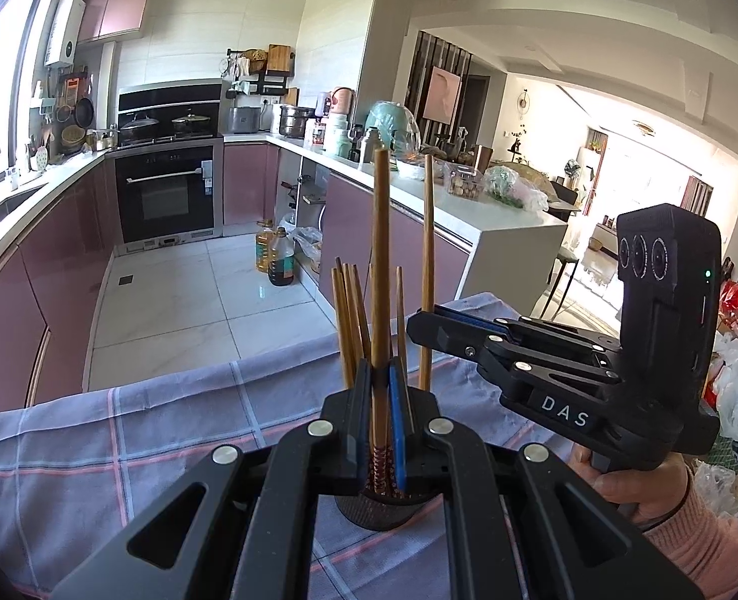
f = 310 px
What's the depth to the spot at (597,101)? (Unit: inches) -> 124.5 in.
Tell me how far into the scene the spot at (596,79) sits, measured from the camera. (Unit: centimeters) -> 239.9 cm.
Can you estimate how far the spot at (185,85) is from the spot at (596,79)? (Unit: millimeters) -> 4661 mm.
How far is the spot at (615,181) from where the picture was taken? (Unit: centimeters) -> 396.9 cm.
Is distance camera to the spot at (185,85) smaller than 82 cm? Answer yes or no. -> No.
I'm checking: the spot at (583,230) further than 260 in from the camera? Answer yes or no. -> No.
